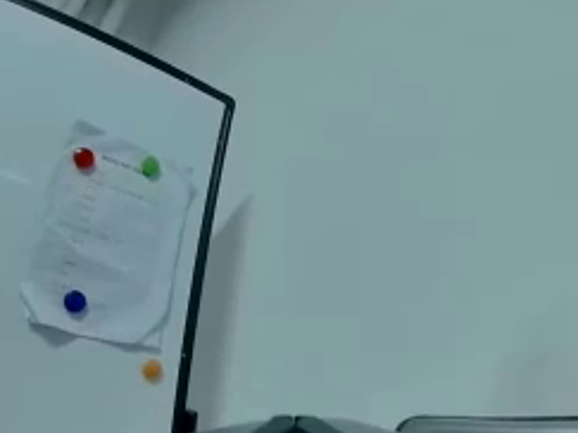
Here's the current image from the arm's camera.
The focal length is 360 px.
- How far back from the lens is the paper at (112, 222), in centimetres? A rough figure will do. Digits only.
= 49
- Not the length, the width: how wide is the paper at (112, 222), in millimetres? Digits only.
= 200
